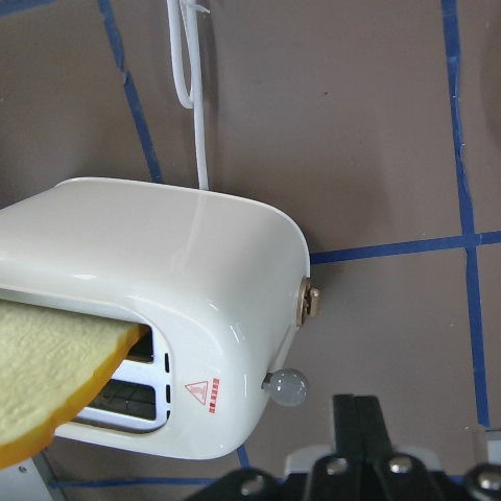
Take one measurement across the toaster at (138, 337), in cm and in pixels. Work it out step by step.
Physical size ≈ 19.0 cm
Edge pixels: (123, 449), (159, 185)
Size in pixels = sqrt((159 - 123)^2 + (449 - 185)^2) = 266 px
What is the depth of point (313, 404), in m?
0.46
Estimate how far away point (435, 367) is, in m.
0.43
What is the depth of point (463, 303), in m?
0.40
